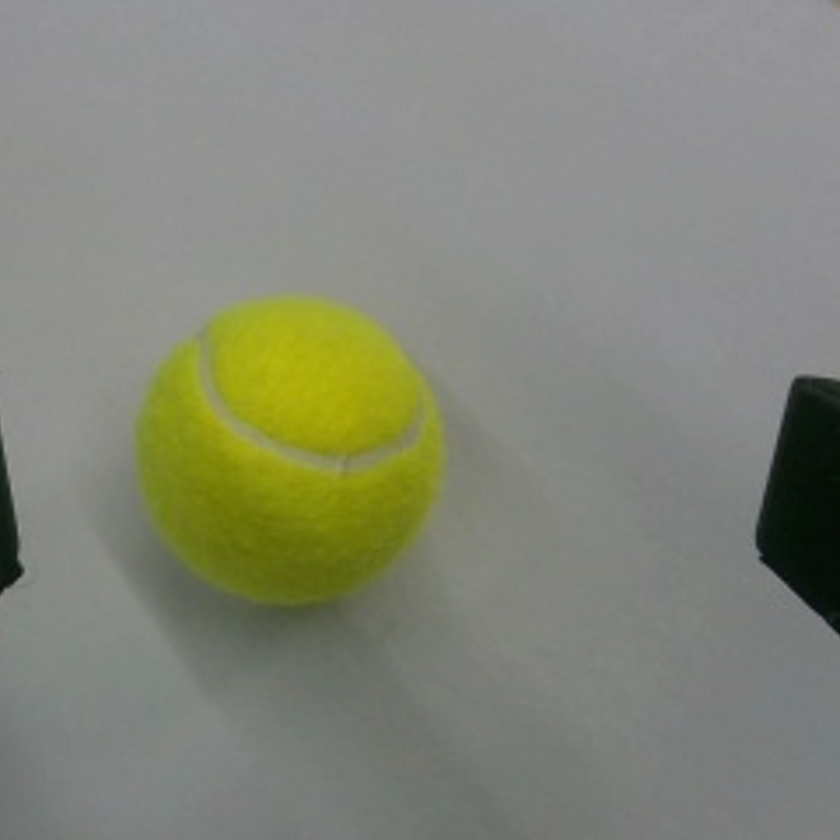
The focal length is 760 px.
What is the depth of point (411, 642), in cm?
18.3
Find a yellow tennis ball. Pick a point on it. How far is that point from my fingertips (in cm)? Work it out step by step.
Where the fingertips would meet: pixel (391, 463), depth ≈ 11.2 cm
Yellow tennis ball: pixel (288, 425), depth ≈ 14.0 cm
Forward = object depth - fingertip depth = 14.0 - 11.2 = 2.8 cm
Right of the fingertips ≈ -1.7 cm
Down from the fingertips ≈ -0.5 cm
Distance = sqrt(forward^2 + right^2 + down^2) = sqrt(2.8^2 + (-1.7)^2 + (-0.5)^2) = 3.3 cm
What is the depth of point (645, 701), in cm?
17.9
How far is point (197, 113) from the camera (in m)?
0.270
